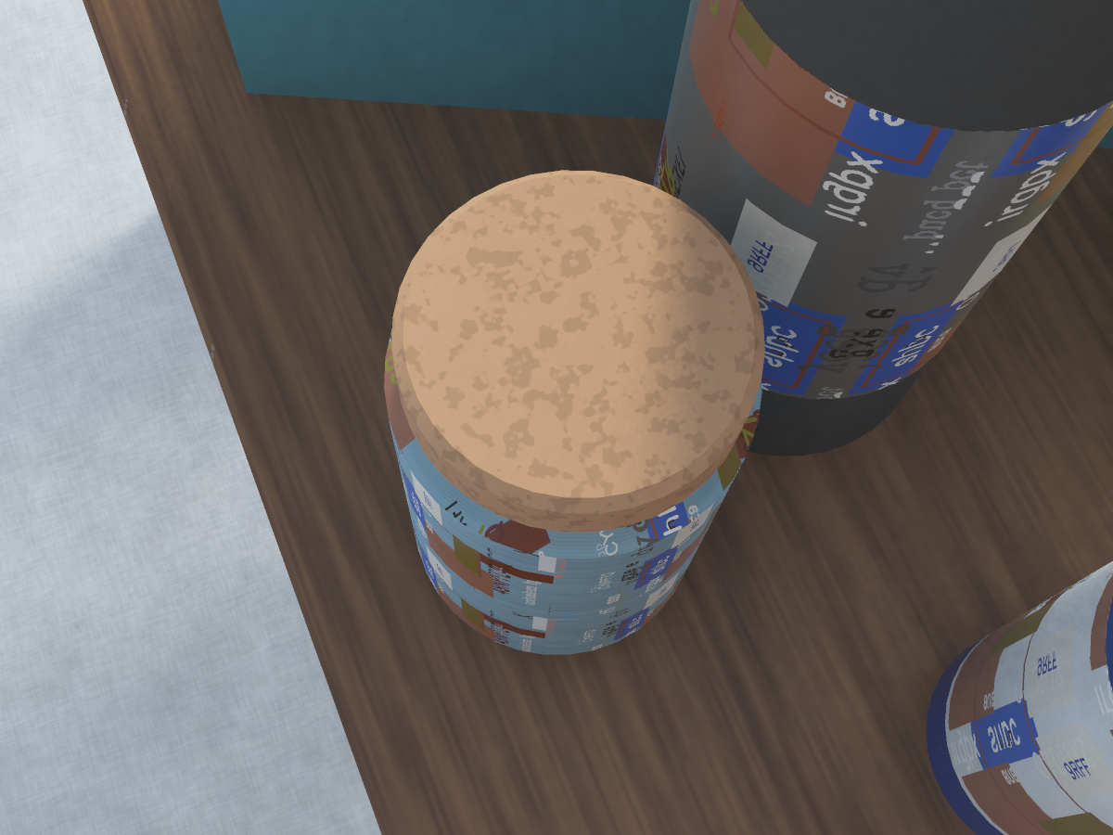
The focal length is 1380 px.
Prompt: How much depth separates the jar @ (569, 403) from point (410, 90), in m?
Response: about 0.146 m

Prompt: Is it the case that point (544, 393) lies farther from the camera than point (421, 726)? Answer yes or no.
Response: no

Prompt: quick q: point (889, 145) under 0.09 m from the cam? Answer yes or no.
Response: no

Prompt: Where along the depth axis is point (569, 44), counting from the camera, in m?
Response: about 0.345 m

